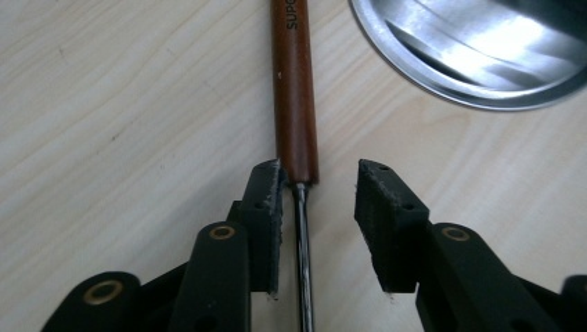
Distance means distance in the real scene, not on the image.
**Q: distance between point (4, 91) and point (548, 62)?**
Best guess: 26cm.

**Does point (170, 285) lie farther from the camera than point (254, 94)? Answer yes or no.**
no

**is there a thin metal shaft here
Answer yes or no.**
yes

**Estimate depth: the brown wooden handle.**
Close to 13cm.

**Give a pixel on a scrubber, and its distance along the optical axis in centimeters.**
I can't spot any scrubber.

